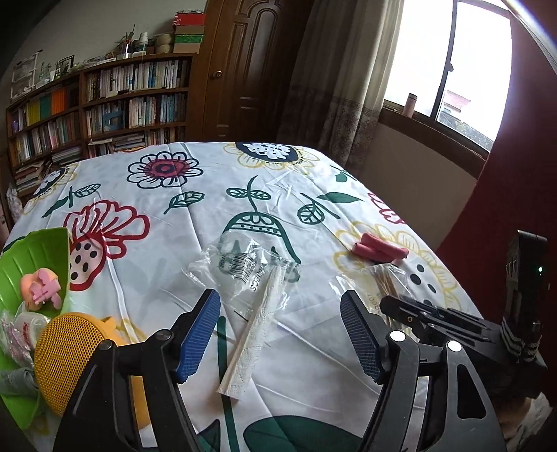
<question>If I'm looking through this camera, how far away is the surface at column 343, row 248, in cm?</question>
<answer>28.8 cm</answer>
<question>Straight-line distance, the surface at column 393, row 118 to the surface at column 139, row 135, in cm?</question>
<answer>168.0 cm</answer>
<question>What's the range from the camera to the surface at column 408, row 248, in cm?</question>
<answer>32.8 cm</answer>
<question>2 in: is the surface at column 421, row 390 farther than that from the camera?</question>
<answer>yes</answer>
